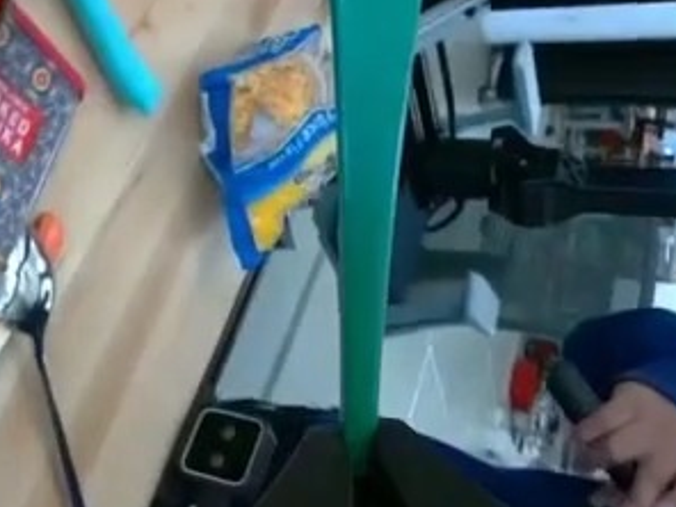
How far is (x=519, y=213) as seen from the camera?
81.4cm

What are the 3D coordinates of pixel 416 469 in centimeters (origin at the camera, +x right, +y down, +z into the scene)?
(0.9, 2.6, 8.7)

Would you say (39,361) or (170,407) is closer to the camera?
(39,361)

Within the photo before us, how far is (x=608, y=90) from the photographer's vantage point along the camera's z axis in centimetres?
419.0

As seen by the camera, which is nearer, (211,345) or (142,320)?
(142,320)

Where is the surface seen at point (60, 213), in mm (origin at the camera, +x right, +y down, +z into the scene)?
(-128, -18, 336)

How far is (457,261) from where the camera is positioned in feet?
6.62

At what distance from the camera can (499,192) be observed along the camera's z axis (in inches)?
32.54

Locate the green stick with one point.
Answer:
(345,396)

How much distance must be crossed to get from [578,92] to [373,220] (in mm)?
4473

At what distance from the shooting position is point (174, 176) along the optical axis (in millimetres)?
420

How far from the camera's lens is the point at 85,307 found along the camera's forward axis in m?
0.35

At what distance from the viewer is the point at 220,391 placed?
1.576ft

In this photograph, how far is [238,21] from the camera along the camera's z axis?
1.553 ft

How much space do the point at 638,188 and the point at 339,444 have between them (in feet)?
2.42

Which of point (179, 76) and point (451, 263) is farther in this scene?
point (451, 263)

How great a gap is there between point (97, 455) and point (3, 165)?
182 mm

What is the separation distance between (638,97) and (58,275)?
4.26 metres
